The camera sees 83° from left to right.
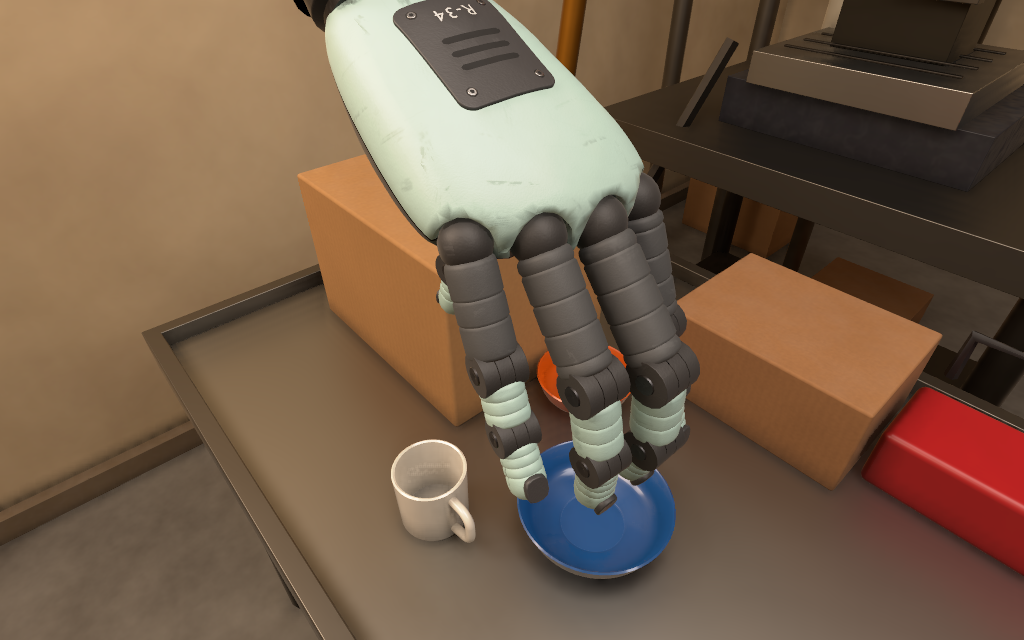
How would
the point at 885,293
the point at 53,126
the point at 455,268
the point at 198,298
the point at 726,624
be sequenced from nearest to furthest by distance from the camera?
the point at 455,268, the point at 726,624, the point at 53,126, the point at 198,298, the point at 885,293

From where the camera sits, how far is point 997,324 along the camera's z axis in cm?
233.9

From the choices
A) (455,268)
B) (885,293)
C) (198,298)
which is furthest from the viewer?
(885,293)

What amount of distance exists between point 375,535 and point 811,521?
524mm

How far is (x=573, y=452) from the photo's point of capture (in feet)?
0.58

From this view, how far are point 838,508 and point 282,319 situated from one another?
0.90 metres

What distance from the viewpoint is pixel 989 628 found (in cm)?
59.6

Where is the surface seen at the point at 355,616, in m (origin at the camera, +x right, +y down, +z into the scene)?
(-0.166, 0.314, 0.609)

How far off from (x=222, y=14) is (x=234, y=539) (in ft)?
4.52

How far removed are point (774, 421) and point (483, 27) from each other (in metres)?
0.71

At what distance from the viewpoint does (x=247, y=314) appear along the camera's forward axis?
1.03m

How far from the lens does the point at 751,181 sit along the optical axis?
126.9 centimetres

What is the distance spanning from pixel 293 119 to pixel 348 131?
6.95 inches

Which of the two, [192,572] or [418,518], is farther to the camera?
[192,572]

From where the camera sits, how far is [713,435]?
80.2 centimetres

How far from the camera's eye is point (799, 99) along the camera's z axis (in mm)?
1294

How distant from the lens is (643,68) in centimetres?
257.3

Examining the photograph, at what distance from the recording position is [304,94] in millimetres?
1635

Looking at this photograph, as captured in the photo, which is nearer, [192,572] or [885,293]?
[192,572]

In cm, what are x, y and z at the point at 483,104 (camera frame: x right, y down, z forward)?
(-0.8, -5.8, 15.4)

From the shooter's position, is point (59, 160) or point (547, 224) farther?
point (59, 160)

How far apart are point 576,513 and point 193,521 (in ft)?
4.64

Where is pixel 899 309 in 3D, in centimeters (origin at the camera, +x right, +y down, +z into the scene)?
(138.6, -3.8, 205.8)
